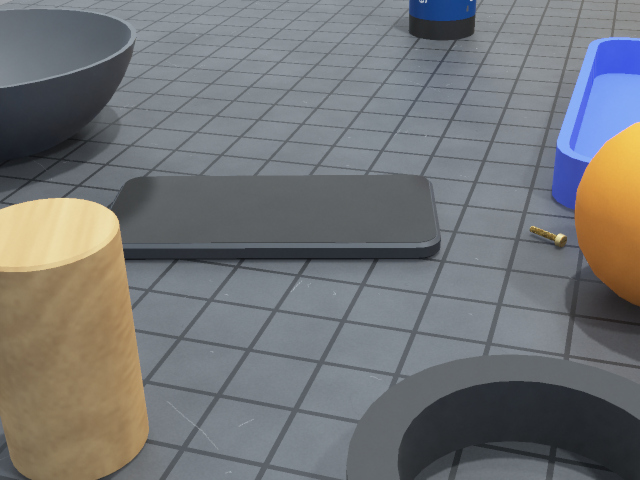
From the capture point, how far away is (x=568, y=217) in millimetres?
426

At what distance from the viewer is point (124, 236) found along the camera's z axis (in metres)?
0.40

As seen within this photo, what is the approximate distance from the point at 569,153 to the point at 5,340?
11.01 inches

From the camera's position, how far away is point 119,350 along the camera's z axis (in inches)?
10.51

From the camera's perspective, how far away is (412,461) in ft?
0.89

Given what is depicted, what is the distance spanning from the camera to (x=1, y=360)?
25.7cm

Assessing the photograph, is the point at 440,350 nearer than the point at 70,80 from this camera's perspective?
Yes

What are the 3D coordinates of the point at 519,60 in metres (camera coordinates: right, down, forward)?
(0.142, -0.128, 0.642)

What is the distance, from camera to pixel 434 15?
0.68m

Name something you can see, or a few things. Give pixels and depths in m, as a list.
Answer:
- cylinder [67, 342]: 0.253 m

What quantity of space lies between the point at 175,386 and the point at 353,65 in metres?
0.38

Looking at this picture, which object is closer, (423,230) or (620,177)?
(620,177)

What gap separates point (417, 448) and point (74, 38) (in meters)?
0.41

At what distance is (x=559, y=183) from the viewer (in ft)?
1.43

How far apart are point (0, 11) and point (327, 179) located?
272 millimetres

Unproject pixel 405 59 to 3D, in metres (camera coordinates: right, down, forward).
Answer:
(0.062, -0.130, 0.651)

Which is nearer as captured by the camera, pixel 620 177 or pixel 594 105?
pixel 620 177

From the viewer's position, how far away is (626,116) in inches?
20.91
